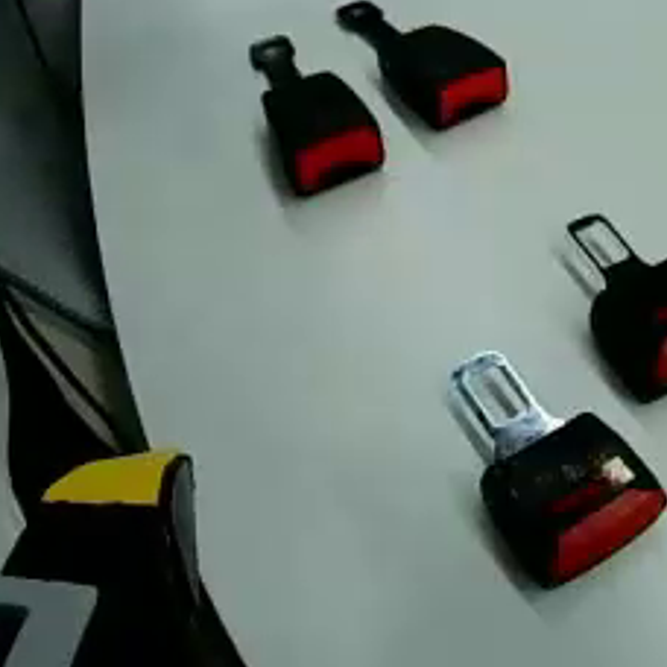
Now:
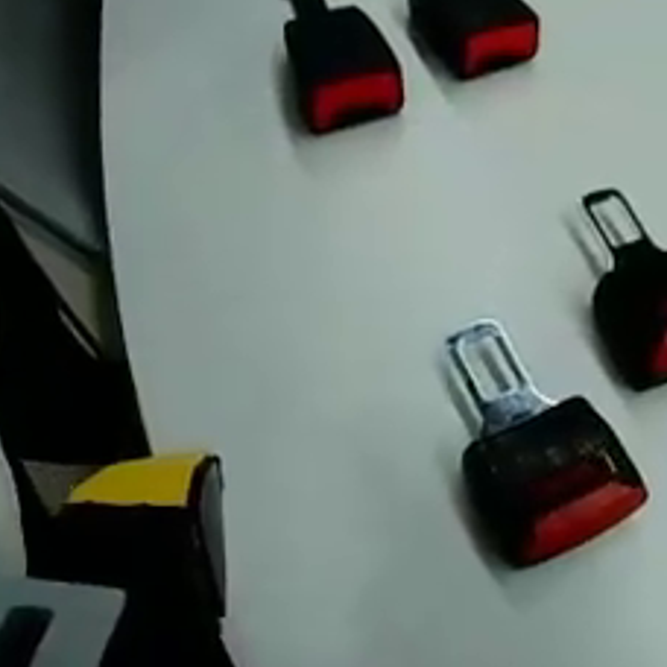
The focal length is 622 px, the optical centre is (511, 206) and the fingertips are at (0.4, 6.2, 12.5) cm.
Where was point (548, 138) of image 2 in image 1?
[529, 175]
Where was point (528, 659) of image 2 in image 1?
out of view
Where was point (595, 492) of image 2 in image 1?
[614, 503]
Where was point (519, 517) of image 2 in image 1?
[543, 536]
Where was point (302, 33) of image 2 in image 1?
[280, 102]
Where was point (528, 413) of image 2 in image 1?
[539, 434]
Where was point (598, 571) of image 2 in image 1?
[624, 579]
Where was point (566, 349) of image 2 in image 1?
[568, 369]
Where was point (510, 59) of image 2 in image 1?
[482, 106]
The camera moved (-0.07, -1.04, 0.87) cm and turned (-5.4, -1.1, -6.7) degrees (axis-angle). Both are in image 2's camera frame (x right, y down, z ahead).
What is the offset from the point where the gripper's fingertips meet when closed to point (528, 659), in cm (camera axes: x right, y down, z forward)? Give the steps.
Match in image 1: out of view, so can't triangulate
Depth: about 16.6 cm
Right of the camera: about 0.6 cm
Down from the camera: about 15.0 cm
From the fingertips = (right, down, depth) - fingertips = (0.6, 15.0, 16.6) - (0.4, 6.2, 12.5) = (0.2, 8.8, 4.1) cm
Would the fingertips close on that exact spot? no
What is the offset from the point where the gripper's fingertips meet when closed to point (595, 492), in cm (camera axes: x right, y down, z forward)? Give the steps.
Match in image 1: (614, 503)
Lens distortion: large, but it has little effect on this depth
Without the rotation = (614, 503) rotated by (5.4, 1.1, 6.7) degrees = (591, 445)
Shift in y = 445 - 492 = -47 px
Pixels from centre = 445 - 206 = 239 px
Depth = (focal length * move down - pixels from centre * move ahead) / shift = (622 * (-1.04) - 239 * 0.87) / (-47) = (-646.88 - 207.93) / (-47) = -854.81 / (-47) = 18.2 cm
Right of the camera: about 2.7 cm
Down from the camera: about 9.1 cm
From the fingertips = (right, down, depth) - fingertips = (2.7, 9.1, 18.2) - (0.4, 6.2, 12.5) = (2.3, 2.9, 5.7) cm
Would the fingertips close on that exact spot? no
